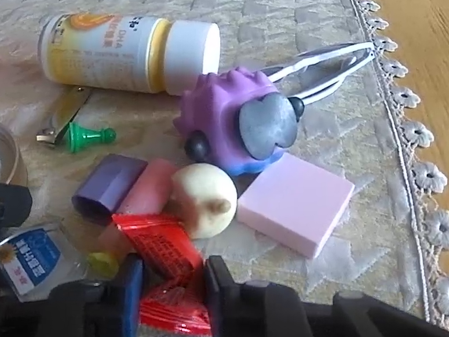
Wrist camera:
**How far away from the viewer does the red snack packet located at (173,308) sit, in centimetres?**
13.4

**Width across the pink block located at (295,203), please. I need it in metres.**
0.041

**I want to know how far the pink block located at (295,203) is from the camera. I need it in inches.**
7.1

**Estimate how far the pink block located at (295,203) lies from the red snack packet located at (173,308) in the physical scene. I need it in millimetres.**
76

